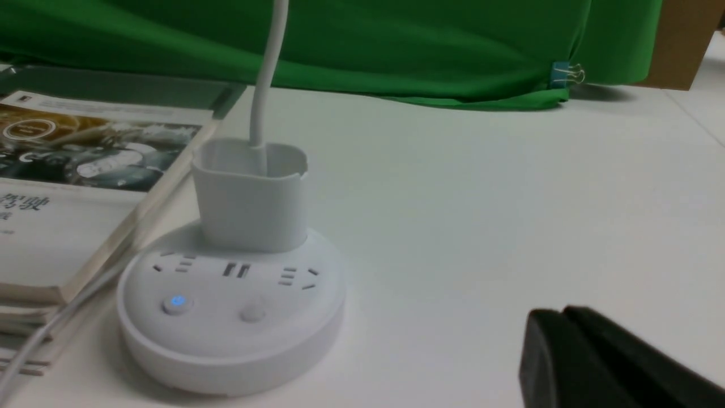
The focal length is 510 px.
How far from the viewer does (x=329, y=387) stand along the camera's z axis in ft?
0.947

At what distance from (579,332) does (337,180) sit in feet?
1.238

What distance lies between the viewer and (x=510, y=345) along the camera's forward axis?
1.071ft

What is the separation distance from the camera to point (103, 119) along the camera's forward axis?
456 millimetres

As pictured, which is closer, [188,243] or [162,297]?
[162,297]

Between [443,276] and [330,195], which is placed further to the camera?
[330,195]

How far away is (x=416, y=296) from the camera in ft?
1.167

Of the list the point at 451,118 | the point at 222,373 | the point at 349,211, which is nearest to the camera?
the point at 222,373

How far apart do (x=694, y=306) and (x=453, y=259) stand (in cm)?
17.6

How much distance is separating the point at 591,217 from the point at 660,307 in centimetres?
10.9

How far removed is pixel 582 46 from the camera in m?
0.646

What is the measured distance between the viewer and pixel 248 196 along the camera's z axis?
31.1cm

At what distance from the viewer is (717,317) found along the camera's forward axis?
1.200ft

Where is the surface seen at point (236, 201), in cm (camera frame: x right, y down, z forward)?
(-7.7, -0.5, 31.4)

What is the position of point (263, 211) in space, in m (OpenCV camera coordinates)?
(-0.062, 0.001, 0.317)

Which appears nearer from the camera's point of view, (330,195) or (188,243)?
(188,243)

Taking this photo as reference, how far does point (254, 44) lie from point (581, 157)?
0.375 m

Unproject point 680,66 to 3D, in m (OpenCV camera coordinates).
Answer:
(0.445, -0.200, 0.721)

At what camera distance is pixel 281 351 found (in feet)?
0.903

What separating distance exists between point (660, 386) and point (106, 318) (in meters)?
0.311

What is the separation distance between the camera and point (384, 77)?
63.8cm

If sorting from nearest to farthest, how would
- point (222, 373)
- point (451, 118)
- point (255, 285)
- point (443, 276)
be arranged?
1. point (222, 373)
2. point (255, 285)
3. point (443, 276)
4. point (451, 118)

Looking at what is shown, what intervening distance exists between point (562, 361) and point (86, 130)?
44.8 cm
